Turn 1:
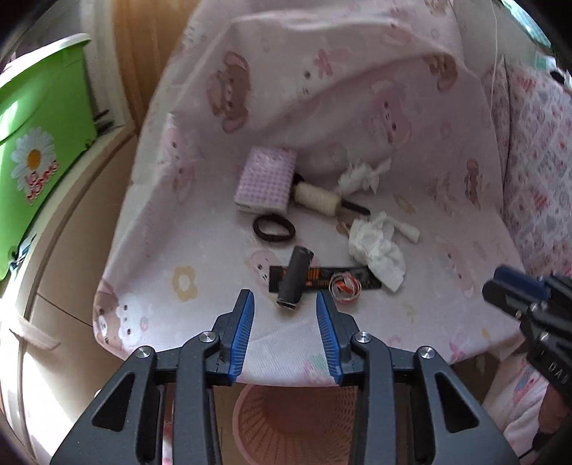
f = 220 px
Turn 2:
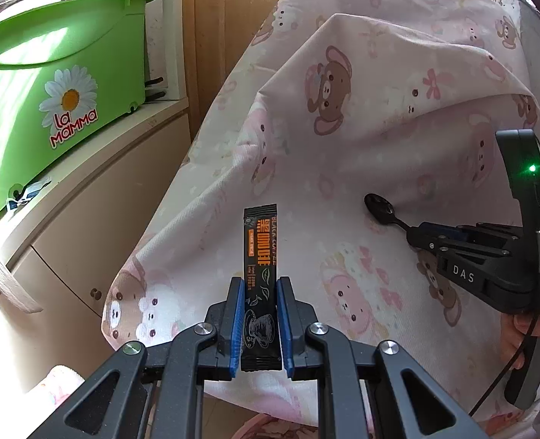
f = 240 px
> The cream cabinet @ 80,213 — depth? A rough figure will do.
268 millimetres
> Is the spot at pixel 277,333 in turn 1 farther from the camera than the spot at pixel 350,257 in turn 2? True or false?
false
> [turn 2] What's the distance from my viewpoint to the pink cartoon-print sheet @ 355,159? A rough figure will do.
233 millimetres
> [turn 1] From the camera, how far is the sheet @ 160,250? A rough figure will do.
193 millimetres
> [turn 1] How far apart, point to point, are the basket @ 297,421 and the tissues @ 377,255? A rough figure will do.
492 millimetres
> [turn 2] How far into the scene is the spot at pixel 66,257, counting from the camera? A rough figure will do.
247 millimetres
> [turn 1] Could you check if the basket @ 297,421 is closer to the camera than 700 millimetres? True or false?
true
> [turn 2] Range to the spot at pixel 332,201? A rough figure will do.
230 millimetres
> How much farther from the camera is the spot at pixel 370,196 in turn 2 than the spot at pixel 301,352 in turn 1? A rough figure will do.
81 millimetres
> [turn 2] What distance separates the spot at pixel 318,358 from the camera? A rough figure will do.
69 millimetres
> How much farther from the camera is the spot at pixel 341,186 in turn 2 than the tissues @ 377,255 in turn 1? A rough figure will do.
53 millimetres
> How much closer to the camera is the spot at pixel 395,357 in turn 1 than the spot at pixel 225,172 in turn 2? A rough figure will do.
105 millimetres
